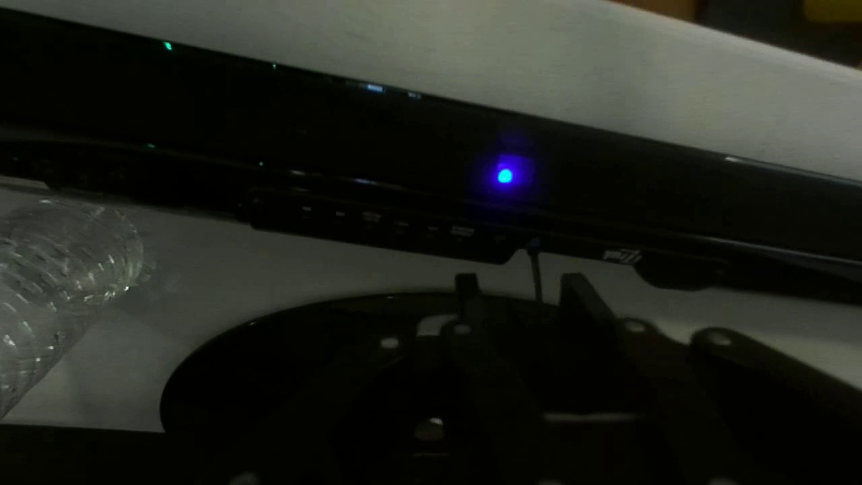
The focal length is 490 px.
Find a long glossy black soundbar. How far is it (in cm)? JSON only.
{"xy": [157, 122], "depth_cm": 19.1}
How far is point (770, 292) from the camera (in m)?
0.248
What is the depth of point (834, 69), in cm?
28.4
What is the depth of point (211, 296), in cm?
30.8
